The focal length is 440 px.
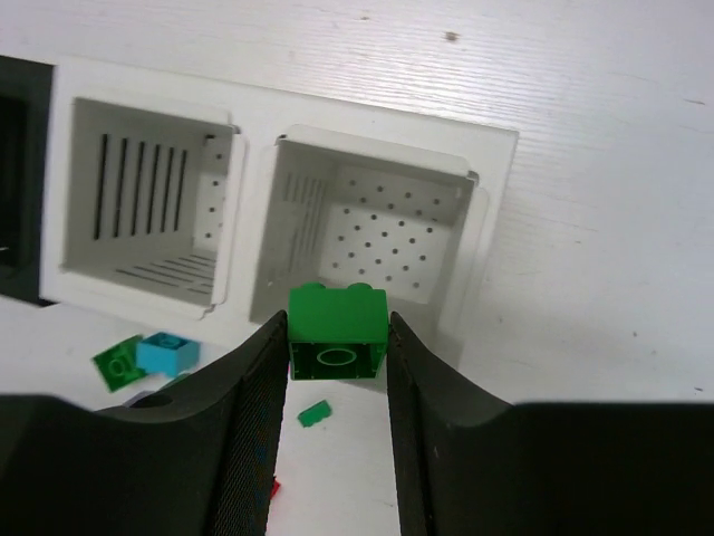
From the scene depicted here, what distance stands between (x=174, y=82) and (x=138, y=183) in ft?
0.258

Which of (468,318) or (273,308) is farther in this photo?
(273,308)

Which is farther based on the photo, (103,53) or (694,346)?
(103,53)

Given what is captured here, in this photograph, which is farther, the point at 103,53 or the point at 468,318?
the point at 103,53

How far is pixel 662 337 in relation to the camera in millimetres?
271

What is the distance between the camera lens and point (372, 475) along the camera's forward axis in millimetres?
325

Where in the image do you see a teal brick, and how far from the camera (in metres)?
(169, 353), 0.305 metres

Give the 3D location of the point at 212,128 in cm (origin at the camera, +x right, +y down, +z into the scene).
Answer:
(-6.0, -6.0, 17.9)

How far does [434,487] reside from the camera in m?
0.061

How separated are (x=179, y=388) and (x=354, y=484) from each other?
0.929ft

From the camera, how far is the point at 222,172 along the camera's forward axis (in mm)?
285

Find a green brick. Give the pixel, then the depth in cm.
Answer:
(337,326), 13.8 cm

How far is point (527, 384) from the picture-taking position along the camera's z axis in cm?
29.2

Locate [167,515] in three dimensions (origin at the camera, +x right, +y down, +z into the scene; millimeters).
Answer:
(-26, 33, 59)

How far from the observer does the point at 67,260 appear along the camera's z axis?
0.194 meters

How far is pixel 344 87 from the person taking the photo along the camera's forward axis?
0.282m

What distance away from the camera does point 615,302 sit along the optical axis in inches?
10.72

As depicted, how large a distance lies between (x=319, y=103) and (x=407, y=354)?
0.102 m

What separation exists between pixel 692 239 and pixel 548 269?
3.26 inches
